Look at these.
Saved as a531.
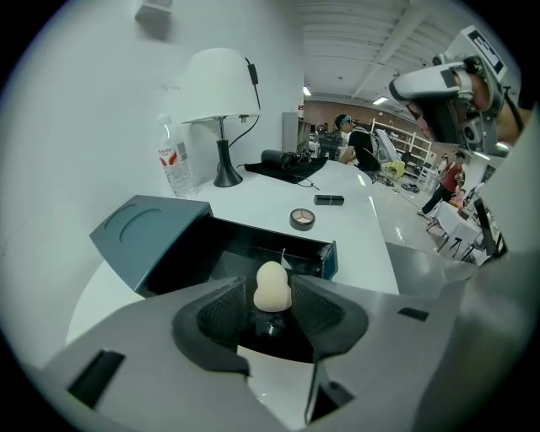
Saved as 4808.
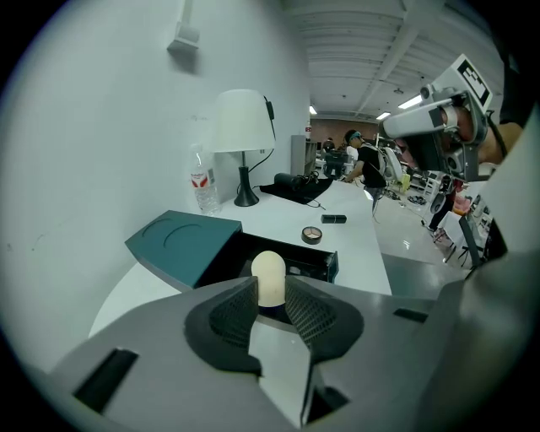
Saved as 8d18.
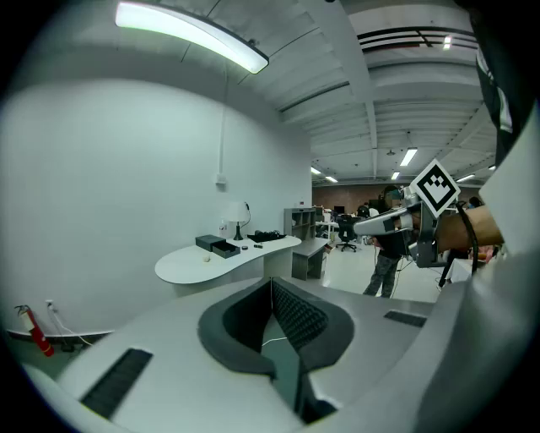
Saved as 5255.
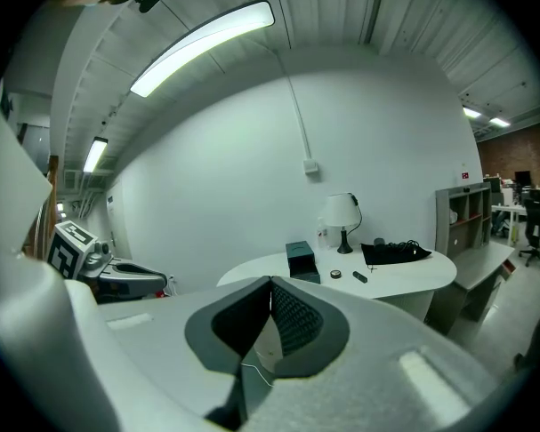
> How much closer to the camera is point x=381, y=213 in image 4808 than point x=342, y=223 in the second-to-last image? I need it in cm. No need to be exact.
134 cm.
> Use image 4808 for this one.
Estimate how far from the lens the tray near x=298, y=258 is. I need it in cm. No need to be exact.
24 cm.
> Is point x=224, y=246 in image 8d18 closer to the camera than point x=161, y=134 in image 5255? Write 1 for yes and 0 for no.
1
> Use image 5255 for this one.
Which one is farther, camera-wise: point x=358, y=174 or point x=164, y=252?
Point x=164, y=252.
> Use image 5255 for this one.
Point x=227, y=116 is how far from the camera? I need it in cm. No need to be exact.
98 cm.
